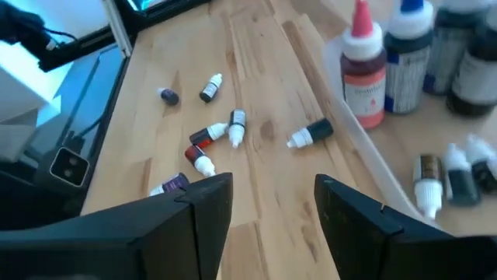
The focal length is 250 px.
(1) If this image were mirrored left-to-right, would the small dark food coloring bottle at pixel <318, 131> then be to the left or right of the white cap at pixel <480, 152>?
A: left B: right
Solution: B: right
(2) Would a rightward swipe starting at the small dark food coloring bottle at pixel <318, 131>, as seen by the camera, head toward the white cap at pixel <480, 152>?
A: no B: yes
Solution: B: yes
